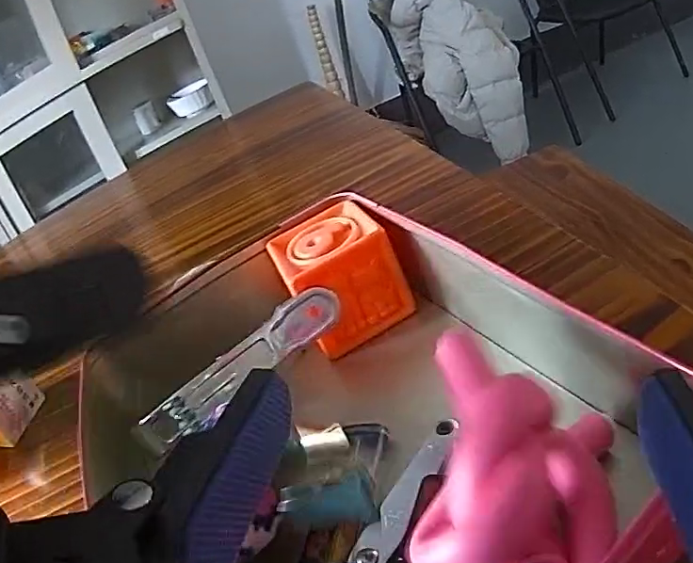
**Question:** What's the depth to pixel (548, 453)?
1: 16.1 centimeters
2: 9.4 centimeters
**Answer:** 1: 16.1 centimeters

**Question:** Camera-to-pixel (577, 150) range?
1: 187.4 centimeters
2: 382.3 centimeters
**Answer:** 1: 187.4 centimeters

**Question:** Give me the range from the camera to pixel (361, 234).
1: 28.8 centimeters
2: 18.0 centimeters
3: 11.2 centimeters
4: 46.2 centimeters
**Answer:** 1: 28.8 centimeters

**Question:** I'm trying to tell which is farther from the camera, pixel (644, 531) or pixel (437, 463).
1: pixel (437, 463)
2: pixel (644, 531)
**Answer:** 1: pixel (437, 463)

**Question:** distance camera pixel (378, 299)
1: 29.1 centimeters
2: 14.4 centimeters
**Answer:** 1: 29.1 centimeters

**Question:** Let me know the depth of pixel (581, 289).
1: 26.7 centimeters
2: 12.3 centimeters
**Answer:** 1: 26.7 centimeters

